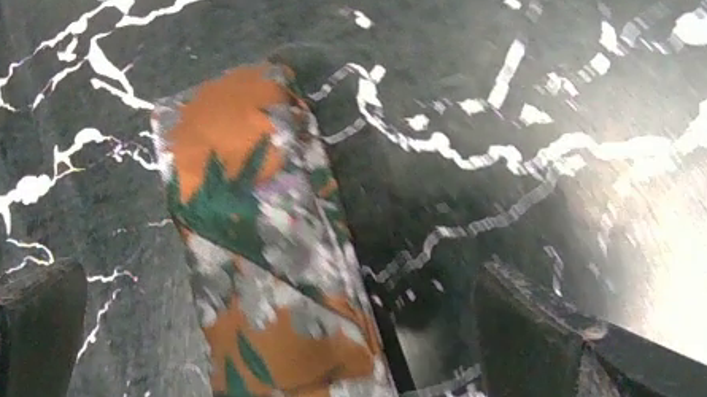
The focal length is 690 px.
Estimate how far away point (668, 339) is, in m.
0.16
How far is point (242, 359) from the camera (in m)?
0.15
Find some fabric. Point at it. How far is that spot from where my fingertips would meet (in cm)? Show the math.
Where the fingertips would meet: pixel (274, 276), depth ≈ 14.9 cm
Fabric: pixel (256, 210), depth ≈ 14.9 cm
Forward = object depth − fingertip depth = 14.9 − 14.9 = 0.0 cm
Right of the fingertips ≈ -0.4 cm
Down from the fingertips ≈ -1.4 cm
Total distance = √(forward² + right² + down²) = √(0.0² + (-0.4)² + (-1.4)²) = 1.5 cm
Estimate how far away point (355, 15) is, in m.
0.19
